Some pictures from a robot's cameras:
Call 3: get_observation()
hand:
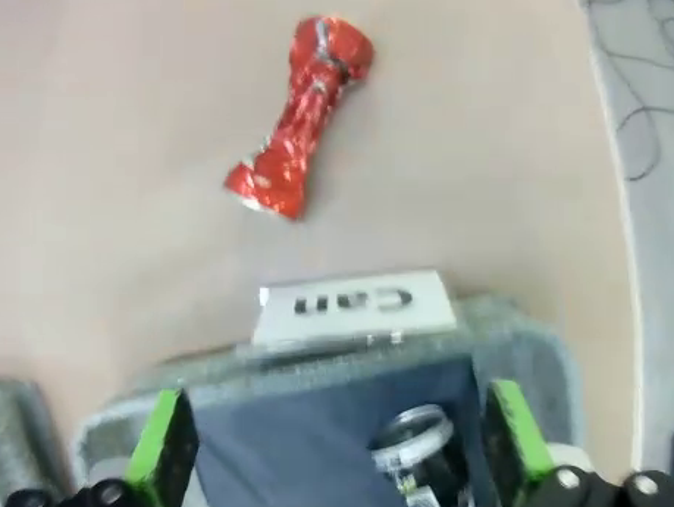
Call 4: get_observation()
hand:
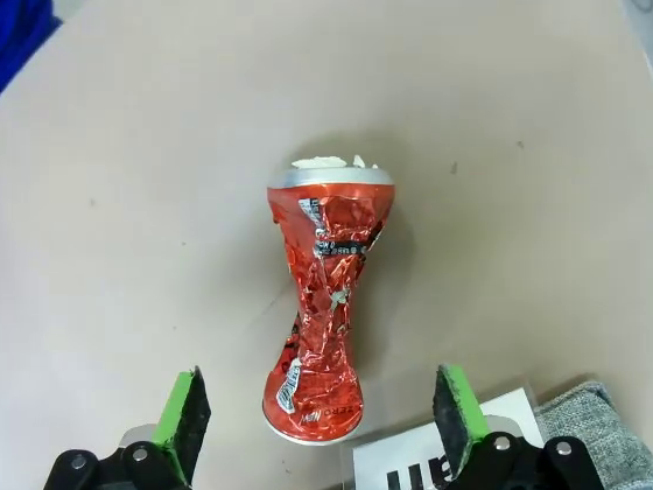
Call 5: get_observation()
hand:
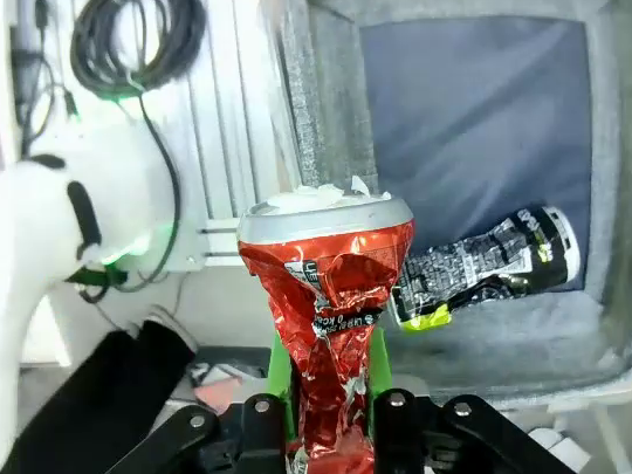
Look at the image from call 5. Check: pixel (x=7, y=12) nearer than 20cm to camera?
no
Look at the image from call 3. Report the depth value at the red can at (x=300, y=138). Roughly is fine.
about 30cm
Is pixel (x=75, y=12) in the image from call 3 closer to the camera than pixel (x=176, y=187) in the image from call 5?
yes
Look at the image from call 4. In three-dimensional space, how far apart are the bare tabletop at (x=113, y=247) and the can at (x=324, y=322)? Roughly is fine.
about 14cm
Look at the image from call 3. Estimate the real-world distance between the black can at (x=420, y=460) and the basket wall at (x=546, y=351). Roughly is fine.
about 10cm
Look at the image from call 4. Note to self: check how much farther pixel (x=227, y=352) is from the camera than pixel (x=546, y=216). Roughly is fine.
about 4cm
